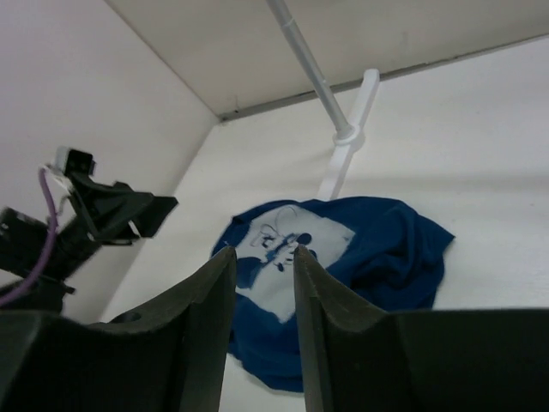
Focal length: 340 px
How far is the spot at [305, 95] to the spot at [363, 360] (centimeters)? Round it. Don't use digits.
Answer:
Eighty-seven centimetres
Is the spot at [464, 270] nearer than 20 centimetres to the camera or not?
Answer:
No
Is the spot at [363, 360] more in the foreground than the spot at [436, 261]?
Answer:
Yes
